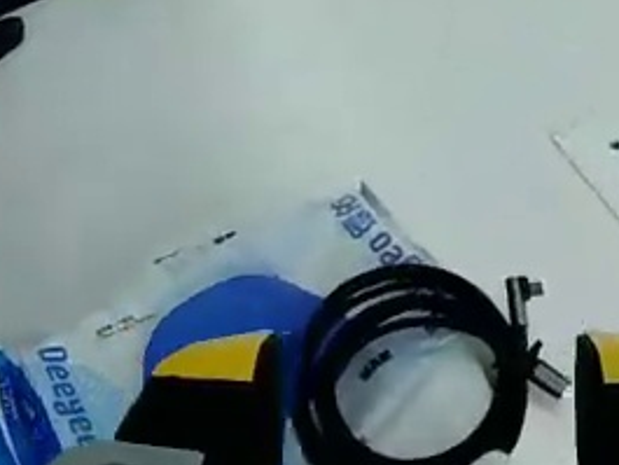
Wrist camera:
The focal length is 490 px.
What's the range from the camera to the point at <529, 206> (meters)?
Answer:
0.272 m
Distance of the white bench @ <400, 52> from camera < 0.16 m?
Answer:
No
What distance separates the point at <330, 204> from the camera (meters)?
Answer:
0.275 m
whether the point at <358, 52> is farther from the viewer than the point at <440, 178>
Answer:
Yes
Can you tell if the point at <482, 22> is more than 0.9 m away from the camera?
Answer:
No
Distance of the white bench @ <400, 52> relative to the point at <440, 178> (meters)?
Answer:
0.132 m
